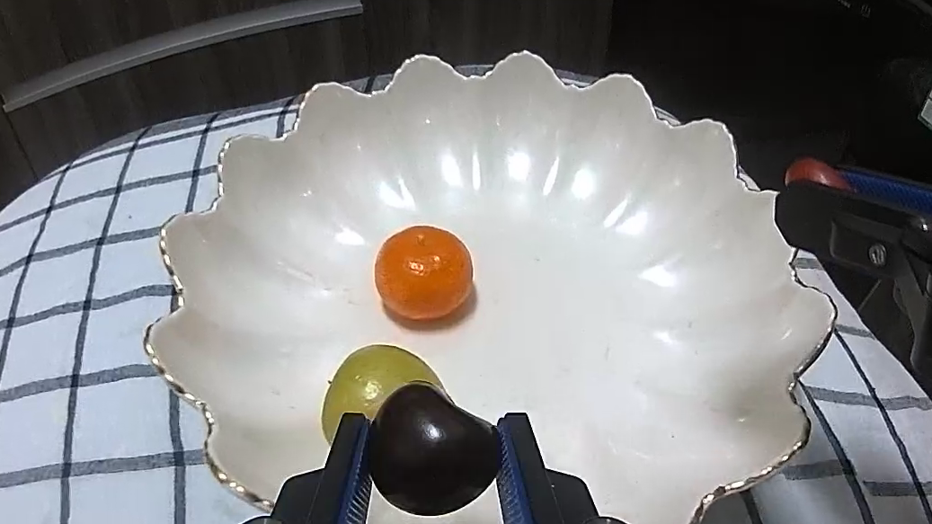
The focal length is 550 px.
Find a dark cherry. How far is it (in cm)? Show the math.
Pixel: (431, 454)
Edges: (374, 419), (483, 492)
Apparent span = √((483 − 374)² + (492 − 419)²) = 131 px
Actual span ≈ 2.7 cm
Depth = focal length × actual span / apparent span = 550 × 2.7 / 131 = 11.3 cm
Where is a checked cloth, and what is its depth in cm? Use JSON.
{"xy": [42, 449], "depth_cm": 21.9}
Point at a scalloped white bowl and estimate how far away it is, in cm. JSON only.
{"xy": [642, 312], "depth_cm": 25.8}
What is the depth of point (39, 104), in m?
0.663
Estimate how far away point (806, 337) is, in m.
0.180
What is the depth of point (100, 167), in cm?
36.7
